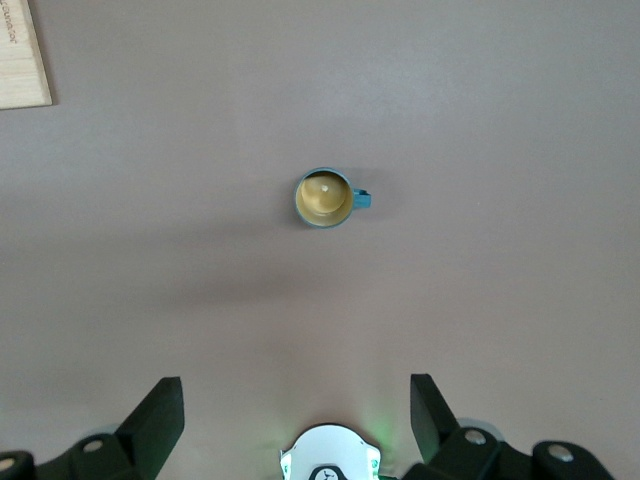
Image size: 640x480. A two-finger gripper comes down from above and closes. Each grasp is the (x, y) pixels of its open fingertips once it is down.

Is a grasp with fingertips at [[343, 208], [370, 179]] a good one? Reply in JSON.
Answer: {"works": false, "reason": "finger_hits_object"}

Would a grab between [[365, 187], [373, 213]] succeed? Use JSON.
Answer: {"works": false, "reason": "off_balance"}

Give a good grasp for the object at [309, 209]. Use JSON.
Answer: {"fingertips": [[337, 193], [376, 193]]}

